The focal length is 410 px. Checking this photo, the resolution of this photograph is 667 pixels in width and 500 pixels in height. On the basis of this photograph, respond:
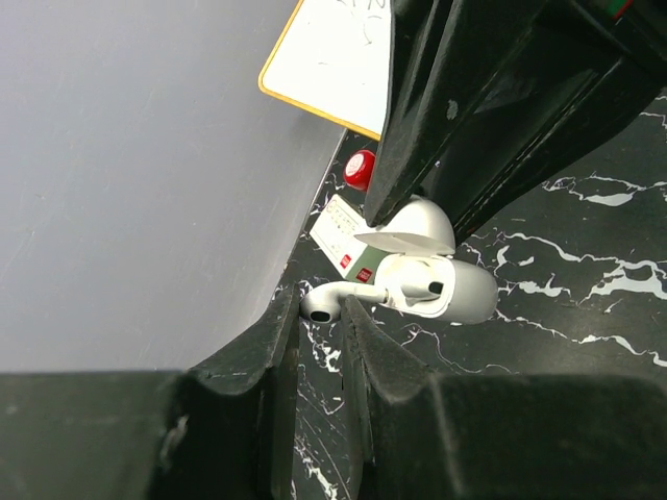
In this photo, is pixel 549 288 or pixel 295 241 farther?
pixel 295 241

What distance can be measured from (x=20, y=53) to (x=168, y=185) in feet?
0.62

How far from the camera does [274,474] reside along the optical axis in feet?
0.23

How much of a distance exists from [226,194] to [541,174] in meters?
0.46

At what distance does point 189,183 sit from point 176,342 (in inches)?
8.13

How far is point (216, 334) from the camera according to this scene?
1.840ft

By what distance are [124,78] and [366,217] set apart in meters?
0.44

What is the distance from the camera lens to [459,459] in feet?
0.10

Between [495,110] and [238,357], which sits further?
[495,110]

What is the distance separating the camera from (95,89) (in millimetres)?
443

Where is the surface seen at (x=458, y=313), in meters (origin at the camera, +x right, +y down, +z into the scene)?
(0.041, 0.019, 0.127)

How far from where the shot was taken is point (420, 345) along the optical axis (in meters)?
0.33

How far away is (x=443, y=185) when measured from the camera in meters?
0.15

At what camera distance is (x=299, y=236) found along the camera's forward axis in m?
0.56

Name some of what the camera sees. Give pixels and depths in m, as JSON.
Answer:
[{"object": "earbud", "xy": [326, 297], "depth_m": 0.140}, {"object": "open charging case", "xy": [464, 297], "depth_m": 0.125}]

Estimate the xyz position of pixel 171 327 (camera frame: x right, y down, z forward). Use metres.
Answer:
(-0.200, 0.097, 0.529)

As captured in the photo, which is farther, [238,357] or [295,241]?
[295,241]

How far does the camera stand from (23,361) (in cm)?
44.8
